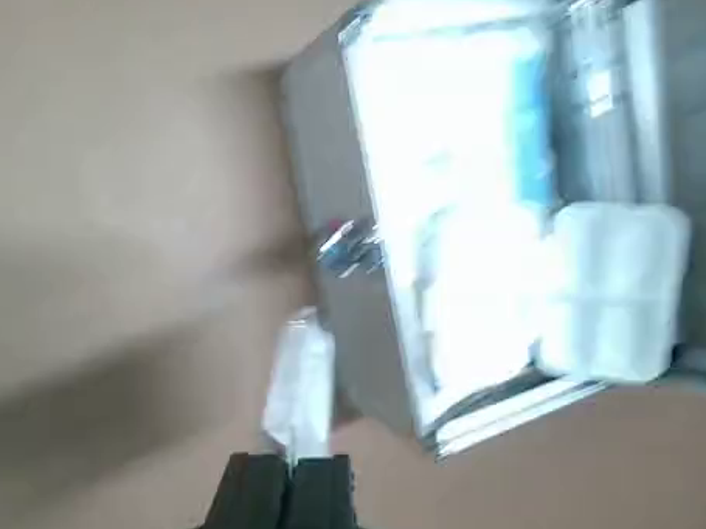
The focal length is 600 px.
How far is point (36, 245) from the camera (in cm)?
35.3
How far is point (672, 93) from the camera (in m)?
0.363
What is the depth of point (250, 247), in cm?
40.5
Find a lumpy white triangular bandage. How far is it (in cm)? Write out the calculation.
Pixel: (610, 311)
Edges: (604, 380), (622, 204)
Size in pixels = √((622 − 604)² + (380 − 204)²) = 177 px
True size ≈ 11.1 cm
Depth = focal length × true size / size in pixels = 600 × 11.1 / 177 = 37.6 cm
